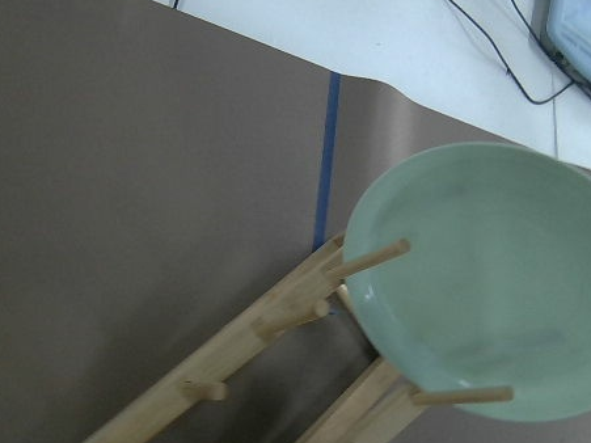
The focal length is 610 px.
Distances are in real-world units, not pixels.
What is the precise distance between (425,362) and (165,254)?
0.649 ft

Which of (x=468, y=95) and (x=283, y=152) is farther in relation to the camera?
(x=468, y=95)

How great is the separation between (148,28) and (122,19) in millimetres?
21

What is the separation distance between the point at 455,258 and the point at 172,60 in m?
0.272

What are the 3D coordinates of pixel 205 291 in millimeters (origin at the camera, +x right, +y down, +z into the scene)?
(-66, 52, 448)

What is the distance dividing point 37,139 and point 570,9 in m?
0.790

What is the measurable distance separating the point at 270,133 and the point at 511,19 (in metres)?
0.531

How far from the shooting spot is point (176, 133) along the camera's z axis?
1.558 ft

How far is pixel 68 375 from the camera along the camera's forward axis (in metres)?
0.391

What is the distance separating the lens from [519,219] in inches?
14.18

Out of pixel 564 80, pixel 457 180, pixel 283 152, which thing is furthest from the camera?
pixel 564 80

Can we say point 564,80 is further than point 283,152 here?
Yes

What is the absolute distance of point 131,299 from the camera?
0.423 metres

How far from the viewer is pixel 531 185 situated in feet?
1.121

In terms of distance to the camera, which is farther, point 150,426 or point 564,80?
point 564,80

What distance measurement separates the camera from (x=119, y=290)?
0.421 metres

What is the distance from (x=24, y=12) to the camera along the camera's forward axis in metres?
0.447

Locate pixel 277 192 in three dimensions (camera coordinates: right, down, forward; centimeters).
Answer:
(-1.5, -2.4, 50.1)

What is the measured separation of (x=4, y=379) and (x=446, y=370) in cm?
28.2

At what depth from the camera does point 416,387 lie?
410mm

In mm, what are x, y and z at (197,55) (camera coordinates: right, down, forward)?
(-80, -135, 502)

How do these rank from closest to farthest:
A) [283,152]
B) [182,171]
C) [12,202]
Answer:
[12,202] → [182,171] → [283,152]

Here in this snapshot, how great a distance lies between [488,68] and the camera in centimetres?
81.9
